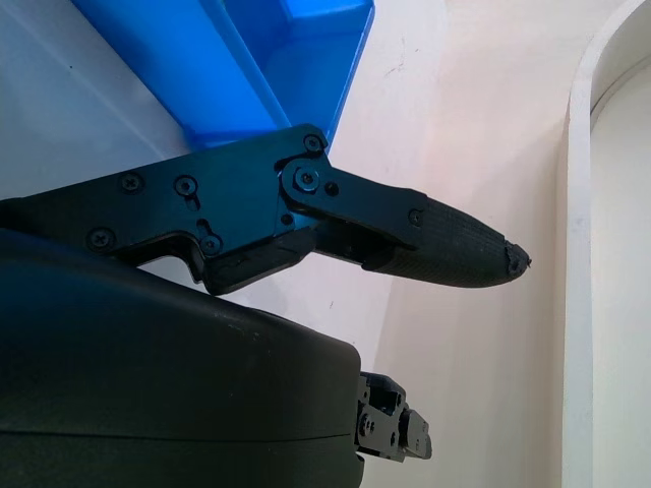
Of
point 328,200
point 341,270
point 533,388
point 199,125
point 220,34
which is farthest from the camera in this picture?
point 533,388

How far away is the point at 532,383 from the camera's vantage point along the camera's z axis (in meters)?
0.560

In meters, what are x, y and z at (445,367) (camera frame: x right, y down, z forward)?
(0.167, 0.184, 0.599)

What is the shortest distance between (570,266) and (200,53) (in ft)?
1.655

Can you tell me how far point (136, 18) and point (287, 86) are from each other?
4.02 inches

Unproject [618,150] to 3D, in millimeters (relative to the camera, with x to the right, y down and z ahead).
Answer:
(451, -149, 627)

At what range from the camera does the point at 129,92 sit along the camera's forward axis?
0.190 metres

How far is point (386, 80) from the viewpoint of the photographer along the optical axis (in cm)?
48.8

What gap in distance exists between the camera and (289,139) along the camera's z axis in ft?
0.286

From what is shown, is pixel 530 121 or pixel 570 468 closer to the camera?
pixel 570 468

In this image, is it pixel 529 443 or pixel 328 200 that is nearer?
pixel 328 200

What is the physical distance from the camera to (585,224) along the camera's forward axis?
0.522 metres

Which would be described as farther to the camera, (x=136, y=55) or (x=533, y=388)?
(x=533, y=388)

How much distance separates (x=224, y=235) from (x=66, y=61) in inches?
5.69

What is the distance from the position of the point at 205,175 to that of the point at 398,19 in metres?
0.515

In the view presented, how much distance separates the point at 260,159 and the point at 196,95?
0.126 m

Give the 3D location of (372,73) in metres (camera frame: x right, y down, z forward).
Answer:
(0.044, -0.194, 0.450)

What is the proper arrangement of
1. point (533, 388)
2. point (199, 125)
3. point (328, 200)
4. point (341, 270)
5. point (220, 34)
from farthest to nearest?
point (533, 388) → point (341, 270) → point (199, 125) → point (220, 34) → point (328, 200)

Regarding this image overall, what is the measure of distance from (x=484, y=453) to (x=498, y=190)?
395 millimetres

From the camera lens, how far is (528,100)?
0.675 m

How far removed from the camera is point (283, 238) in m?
0.083

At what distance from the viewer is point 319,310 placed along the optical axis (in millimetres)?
367

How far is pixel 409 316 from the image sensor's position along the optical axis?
635 millimetres
